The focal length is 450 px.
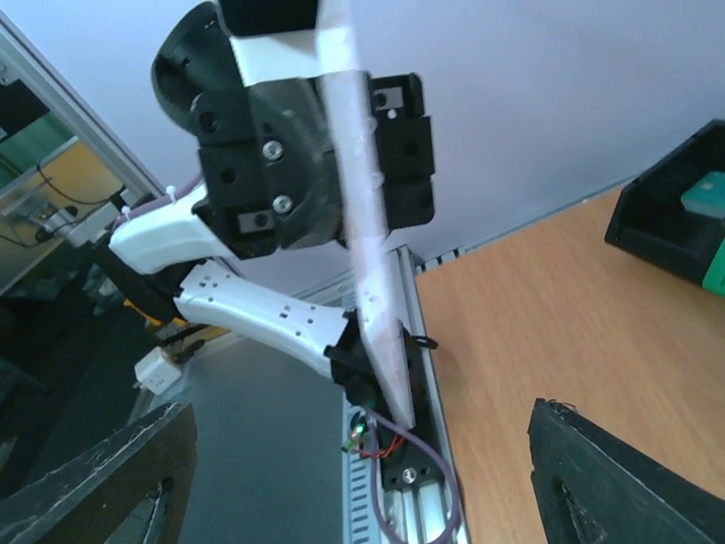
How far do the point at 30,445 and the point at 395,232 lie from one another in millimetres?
3169

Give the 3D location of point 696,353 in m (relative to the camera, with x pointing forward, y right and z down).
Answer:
(0.425, 0.325, 0.081)

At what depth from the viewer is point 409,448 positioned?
0.493 metres

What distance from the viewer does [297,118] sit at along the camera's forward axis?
138 millimetres

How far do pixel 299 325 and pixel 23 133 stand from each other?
66.7 centimetres

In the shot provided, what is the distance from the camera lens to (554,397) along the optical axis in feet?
1.528

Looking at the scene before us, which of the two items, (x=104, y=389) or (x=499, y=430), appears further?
(x=104, y=389)

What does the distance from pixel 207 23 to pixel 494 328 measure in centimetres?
46.6

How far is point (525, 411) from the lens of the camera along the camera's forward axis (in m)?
0.469

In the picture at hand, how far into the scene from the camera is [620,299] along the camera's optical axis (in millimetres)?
505

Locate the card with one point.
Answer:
(368, 262)

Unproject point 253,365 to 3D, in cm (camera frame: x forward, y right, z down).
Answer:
(75.7, -18.0, 16.4)

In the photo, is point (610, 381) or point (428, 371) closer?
point (610, 381)

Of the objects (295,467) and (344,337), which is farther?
(295,467)

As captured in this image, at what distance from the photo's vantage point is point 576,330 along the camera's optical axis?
0.507m

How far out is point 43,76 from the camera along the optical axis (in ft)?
1.972

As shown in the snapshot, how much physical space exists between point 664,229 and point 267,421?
582 mm

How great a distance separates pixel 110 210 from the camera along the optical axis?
31.48 inches
